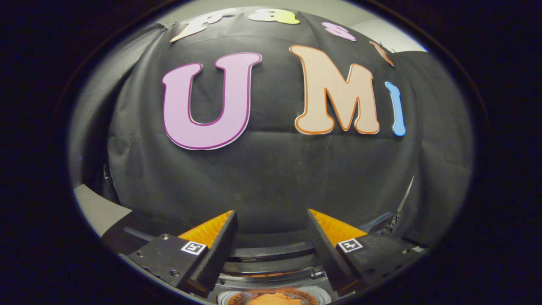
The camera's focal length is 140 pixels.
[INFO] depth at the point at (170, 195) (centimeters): 29.2
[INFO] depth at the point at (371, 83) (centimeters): 29.9
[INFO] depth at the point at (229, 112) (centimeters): 27.3
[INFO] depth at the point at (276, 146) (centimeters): 30.2
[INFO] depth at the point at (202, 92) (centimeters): 26.0
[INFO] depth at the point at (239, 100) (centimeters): 27.0
